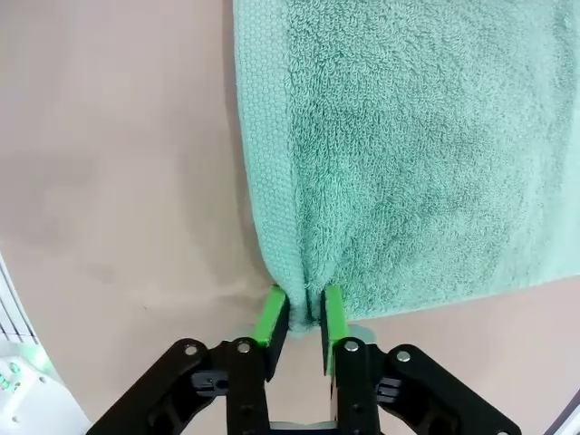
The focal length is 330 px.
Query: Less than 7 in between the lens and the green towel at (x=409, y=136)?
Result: Yes
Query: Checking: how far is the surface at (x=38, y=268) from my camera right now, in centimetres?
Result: Around 13.1 cm
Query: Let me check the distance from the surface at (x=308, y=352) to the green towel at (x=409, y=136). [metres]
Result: Around 0.121 m
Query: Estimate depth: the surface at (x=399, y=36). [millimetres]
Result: Around 111 mm
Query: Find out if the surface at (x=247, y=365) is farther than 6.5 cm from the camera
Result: Yes
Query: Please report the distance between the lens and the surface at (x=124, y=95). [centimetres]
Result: Around 10.9 cm
